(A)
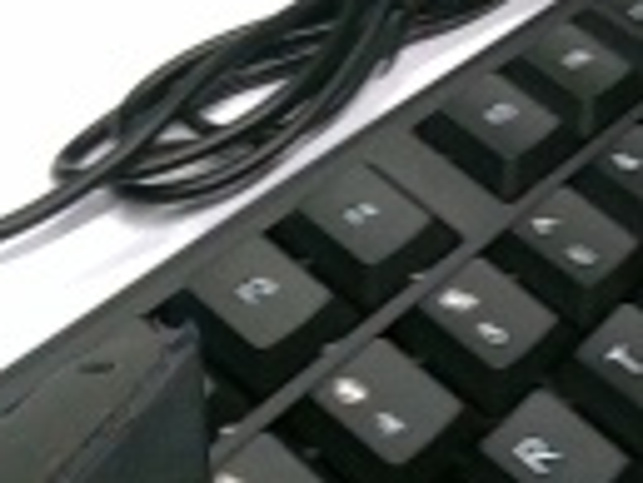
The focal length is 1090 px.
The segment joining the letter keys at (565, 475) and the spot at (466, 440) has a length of 1.3 centimetres.
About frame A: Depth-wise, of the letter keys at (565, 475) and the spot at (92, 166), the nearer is the letter keys at (565, 475).
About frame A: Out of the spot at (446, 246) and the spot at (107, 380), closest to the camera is the spot at (107, 380).
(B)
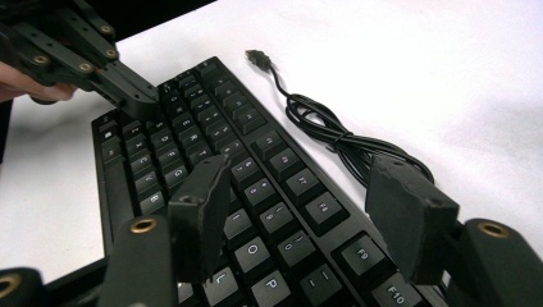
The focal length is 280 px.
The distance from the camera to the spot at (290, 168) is 15.8 centimetres.
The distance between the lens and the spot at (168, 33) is 36.7 centimetres.
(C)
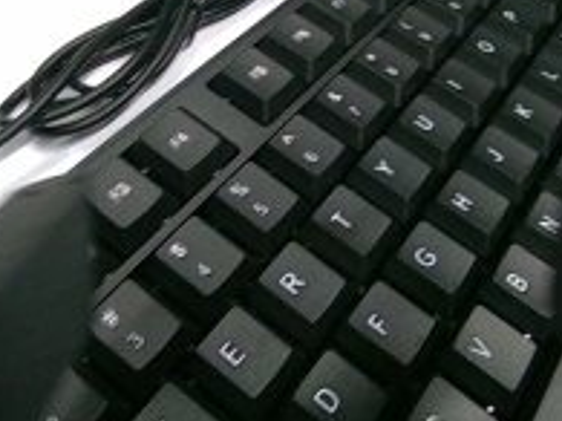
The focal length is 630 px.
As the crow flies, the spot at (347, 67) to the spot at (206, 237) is 6.5 centimetres.
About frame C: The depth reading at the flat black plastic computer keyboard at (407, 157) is 15.0 centimetres.
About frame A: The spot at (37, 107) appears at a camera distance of 19.1 centimetres.
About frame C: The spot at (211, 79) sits 15.6 centimetres from the camera.
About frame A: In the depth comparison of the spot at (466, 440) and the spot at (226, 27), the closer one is the spot at (466, 440).
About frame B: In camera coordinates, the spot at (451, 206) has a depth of 6.4 centimetres.
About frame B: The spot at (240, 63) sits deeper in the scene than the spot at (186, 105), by 6.0 centimetres.
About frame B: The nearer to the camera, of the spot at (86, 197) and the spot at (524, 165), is the spot at (524, 165).
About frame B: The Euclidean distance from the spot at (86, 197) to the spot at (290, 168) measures 15.8 centimetres.
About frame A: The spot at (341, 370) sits 13.4 centimetres from the camera.
